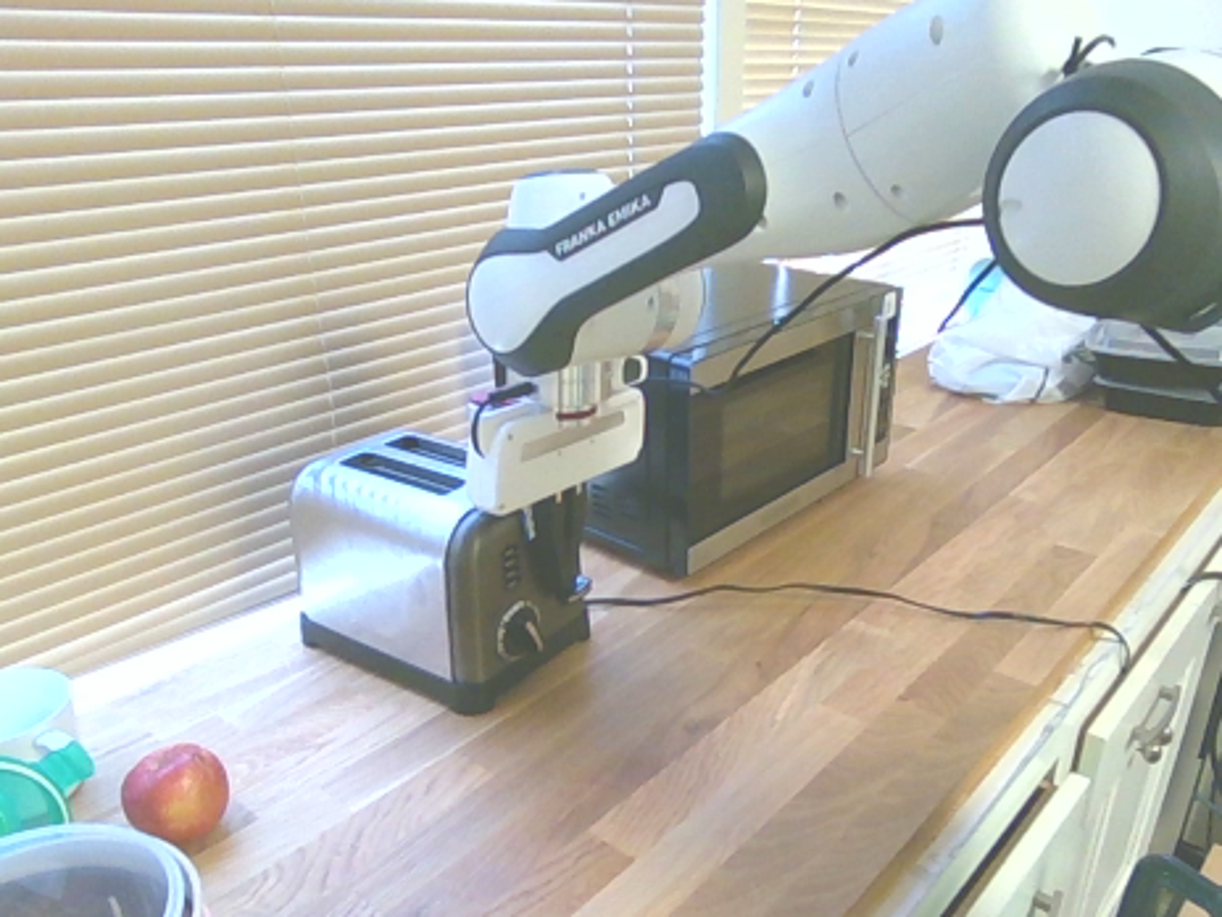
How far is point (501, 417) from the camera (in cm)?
82.8
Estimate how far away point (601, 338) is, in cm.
73.1
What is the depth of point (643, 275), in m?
0.635
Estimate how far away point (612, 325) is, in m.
0.730
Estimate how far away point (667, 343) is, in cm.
78.8
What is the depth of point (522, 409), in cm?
84.8
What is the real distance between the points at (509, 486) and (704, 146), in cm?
33.5
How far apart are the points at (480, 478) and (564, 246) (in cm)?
22.9
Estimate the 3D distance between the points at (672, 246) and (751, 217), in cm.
5.0
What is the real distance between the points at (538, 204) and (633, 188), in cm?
19.2
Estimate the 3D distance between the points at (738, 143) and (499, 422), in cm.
31.5
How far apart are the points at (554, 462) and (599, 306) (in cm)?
23.0
